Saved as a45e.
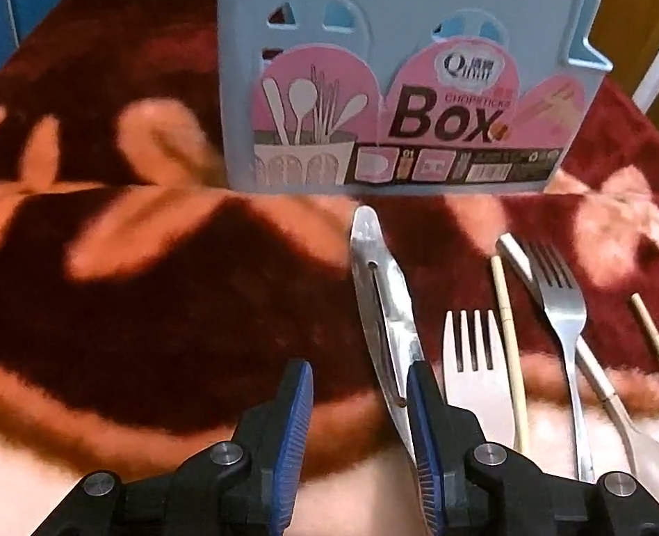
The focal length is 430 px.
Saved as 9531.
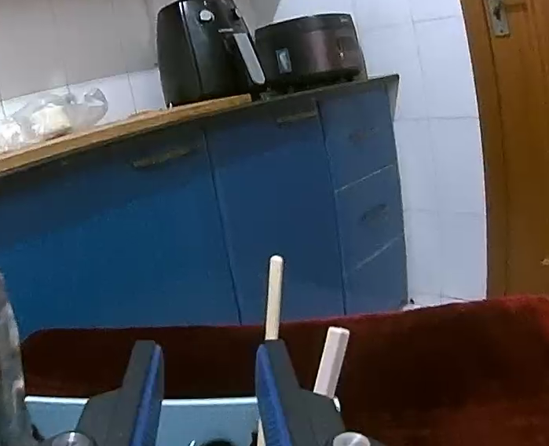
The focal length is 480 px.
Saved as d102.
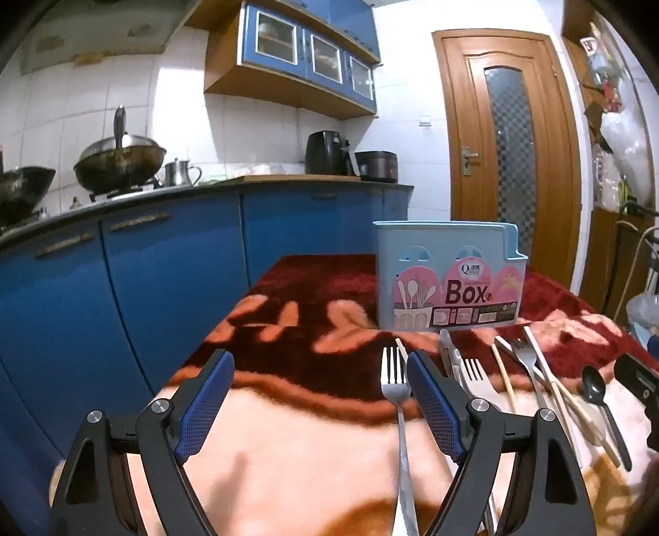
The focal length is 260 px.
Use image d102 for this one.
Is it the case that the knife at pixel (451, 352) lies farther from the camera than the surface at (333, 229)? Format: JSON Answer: {"answer": false}
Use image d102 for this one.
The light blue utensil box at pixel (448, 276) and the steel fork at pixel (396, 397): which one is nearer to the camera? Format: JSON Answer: {"answer": "steel fork"}
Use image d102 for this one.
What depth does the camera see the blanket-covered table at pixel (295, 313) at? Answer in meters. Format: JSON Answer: {"answer_m": 0.326}
